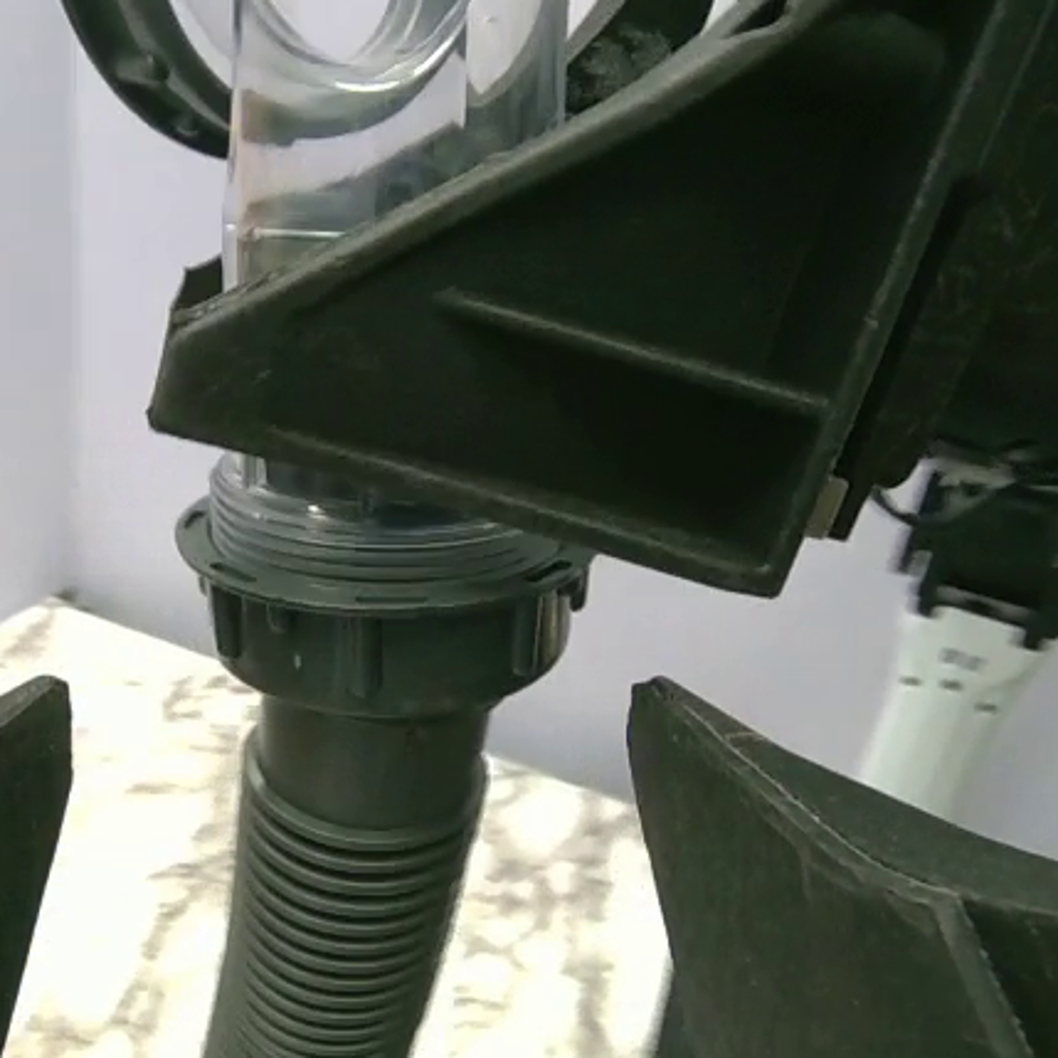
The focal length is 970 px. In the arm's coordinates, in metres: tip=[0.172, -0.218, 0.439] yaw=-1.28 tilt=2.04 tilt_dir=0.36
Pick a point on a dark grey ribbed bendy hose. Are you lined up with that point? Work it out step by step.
Dark grey ribbed bendy hose: pixel (336, 963)
Where the gripper would land if lowered straight down: (350, 700)
Offset right in the image ≈ 0.004 m
Offset up in the image ≈ -0.002 m
Image right, in the arm's axes = (cos(yaw), sin(yaw)) = (cos(-1.28), sin(-1.28)) = (0.287, -0.958)
Image up, in the arm's axes = (-sin(yaw), cos(yaw)) = (0.958, 0.287)
Move = offset right × image right + offset up × image up = 0.004 × (0.287, -0.958) + (-0.002) × (0.958, 0.287) = (-0.001, -0.004) m
Goal = tip + move = (0.172, -0.218) + (-0.001, -0.004) = (0.171, -0.222) m
Distance to move = √((-0.001)² + (-0.004)²) = 0.004 m
Lined up (within 0.02 m)? 0.004 < 0.02, so yes
